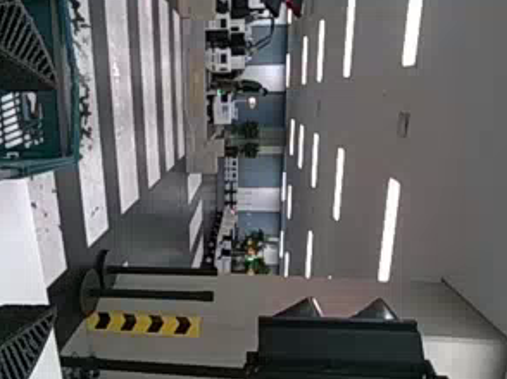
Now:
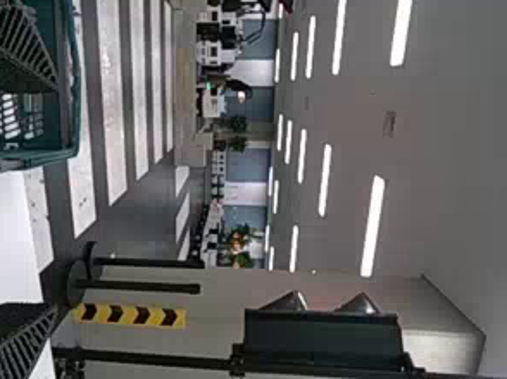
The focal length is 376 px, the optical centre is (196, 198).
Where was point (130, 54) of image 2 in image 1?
[139, 63]
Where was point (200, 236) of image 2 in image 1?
[214, 243]
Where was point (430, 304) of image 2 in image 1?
[451, 309]
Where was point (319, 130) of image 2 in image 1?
[332, 133]
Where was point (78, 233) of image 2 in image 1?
[90, 242]
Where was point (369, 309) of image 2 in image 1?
[387, 315]
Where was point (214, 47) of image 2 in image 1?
[224, 54]
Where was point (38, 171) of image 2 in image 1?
[50, 181]
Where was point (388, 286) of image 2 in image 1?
[407, 292]
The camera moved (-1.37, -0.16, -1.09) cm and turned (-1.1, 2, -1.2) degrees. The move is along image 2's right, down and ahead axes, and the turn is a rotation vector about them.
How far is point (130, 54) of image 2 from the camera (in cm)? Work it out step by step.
In image 1: (139, 63)
Lens distortion: small
Without the rotation = (139, 63) rotated by (1.1, -2, 1.2) degrees = (128, 53)
Shift in x = 128 - 130 = -2 px, too small to triangulate
Depth by eye ~ 378.0 cm
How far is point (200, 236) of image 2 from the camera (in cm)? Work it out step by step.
In image 1: (214, 243)
Lens distortion: small
Without the rotation = (214, 243) rotated by (1.1, -2, 1.2) degrees = (200, 236)
Shift in x = 200 - 200 = 0 px, too small to triangulate
Depth by eye ~ 991.5 cm
